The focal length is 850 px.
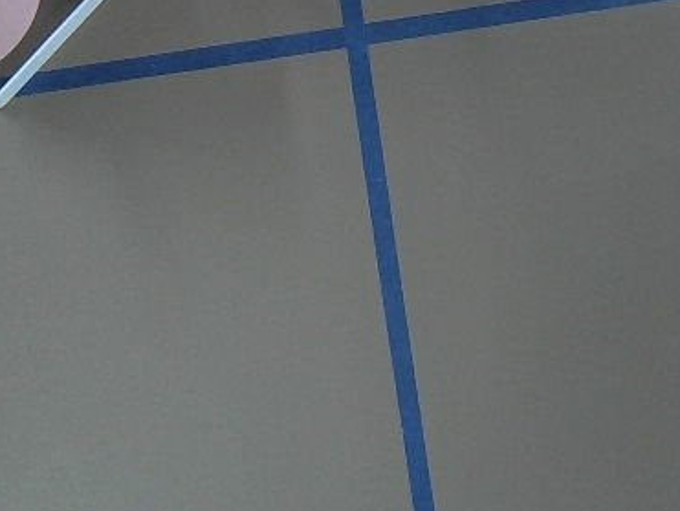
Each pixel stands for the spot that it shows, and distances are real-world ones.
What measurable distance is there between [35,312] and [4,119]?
93 millimetres

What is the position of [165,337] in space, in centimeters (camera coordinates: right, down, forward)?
(-8.3, 3.9, 41.3)

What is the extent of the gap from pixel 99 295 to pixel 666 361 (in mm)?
272

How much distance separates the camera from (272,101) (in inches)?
15.75

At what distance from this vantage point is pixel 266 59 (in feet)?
1.306

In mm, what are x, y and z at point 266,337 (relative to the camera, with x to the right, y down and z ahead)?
(-35, 39, 412)

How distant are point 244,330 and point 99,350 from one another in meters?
0.070

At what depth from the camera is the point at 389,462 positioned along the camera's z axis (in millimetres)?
416

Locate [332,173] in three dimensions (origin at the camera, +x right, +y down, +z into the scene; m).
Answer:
(-0.003, -0.039, 0.403)

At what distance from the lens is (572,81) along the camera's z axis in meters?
0.395

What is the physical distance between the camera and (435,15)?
39.4 cm

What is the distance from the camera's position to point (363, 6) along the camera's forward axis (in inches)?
15.52

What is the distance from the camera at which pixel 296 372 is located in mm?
413

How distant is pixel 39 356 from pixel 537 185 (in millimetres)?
252

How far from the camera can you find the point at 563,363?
40.9 cm

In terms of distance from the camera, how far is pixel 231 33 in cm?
39.7

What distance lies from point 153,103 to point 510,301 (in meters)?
0.194

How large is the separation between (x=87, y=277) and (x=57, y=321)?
0.026 meters
